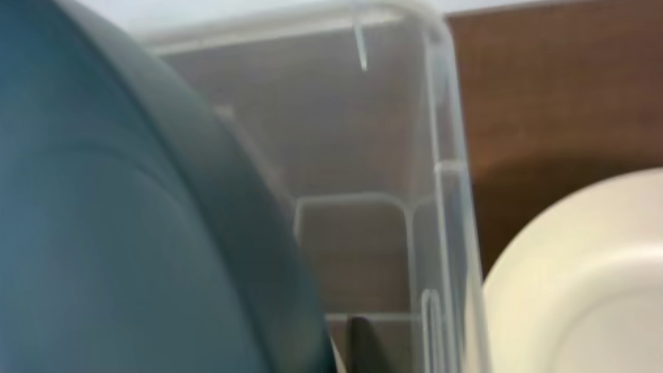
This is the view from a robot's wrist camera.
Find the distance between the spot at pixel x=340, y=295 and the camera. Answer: The spot at pixel x=340, y=295 has a depth from the camera of 0.245 m.
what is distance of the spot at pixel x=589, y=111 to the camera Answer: The spot at pixel x=589, y=111 has a depth from the camera of 0.274 m.
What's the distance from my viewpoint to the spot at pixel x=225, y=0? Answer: From the lens, the spot at pixel x=225, y=0 is about 0.328 m away.
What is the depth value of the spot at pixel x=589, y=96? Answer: From the look of it, the spot at pixel x=589, y=96 is 0.280 m from the camera.
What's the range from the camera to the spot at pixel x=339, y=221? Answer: The scene depth at the spot at pixel x=339, y=221 is 0.266 m.
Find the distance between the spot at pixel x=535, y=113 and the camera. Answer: In camera coordinates, the spot at pixel x=535, y=113 has a depth of 0.281 m.
